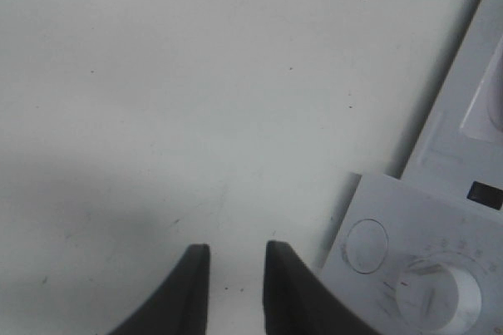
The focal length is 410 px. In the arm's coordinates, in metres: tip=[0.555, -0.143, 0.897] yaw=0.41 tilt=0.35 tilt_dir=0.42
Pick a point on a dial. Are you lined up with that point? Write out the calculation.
Dial: pixel (437, 294)
Where the gripper would land: (149, 136)
Offset right in the image ≈ 0.116 m
Offset up in the image ≈ -0.058 m
Image right, in the arm's axes = (cos(yaw), sin(yaw)) = (cos(0.41), sin(0.41)) = (0.917, 0.399)
Image up, in the arm's axes = (-sin(yaw), cos(yaw)) = (-0.399, 0.917)
Move = offset right · image right + offset up · image up = 0.116 · (0.917, 0.399) + (-0.058) · (-0.399, 0.917) = (0.130, -0.007) m
New position = tip + move = (0.555, -0.143) + (0.130, -0.007) = (0.685, -0.150) m
Distance to move = √(0.130² + (-0.007)²) = 0.130 m
Lined up (within 0.02 m)? 0.130 ≥ 0.02, so no
